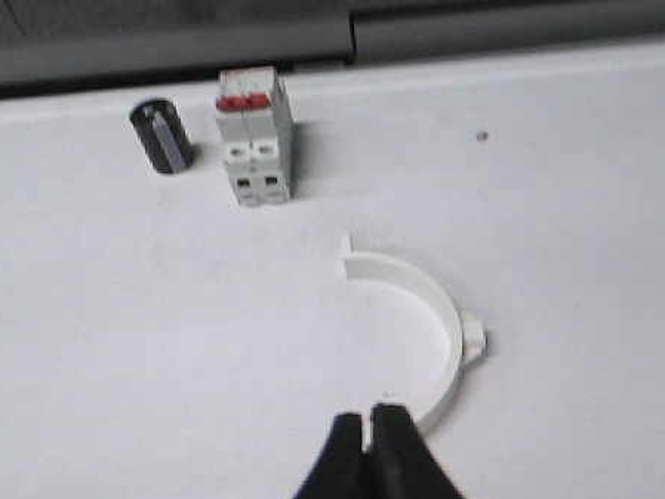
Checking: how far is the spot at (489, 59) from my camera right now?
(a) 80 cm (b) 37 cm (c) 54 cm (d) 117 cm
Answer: c
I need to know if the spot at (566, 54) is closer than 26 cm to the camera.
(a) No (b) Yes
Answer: a
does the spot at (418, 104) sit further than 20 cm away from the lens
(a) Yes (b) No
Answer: a
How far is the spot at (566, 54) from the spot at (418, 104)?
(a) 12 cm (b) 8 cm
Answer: a
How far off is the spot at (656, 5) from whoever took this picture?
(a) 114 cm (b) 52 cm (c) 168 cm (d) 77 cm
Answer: b
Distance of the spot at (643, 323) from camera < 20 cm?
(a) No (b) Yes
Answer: a
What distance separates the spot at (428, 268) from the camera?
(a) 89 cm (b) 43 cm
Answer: b
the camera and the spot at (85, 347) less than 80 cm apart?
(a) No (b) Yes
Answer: b
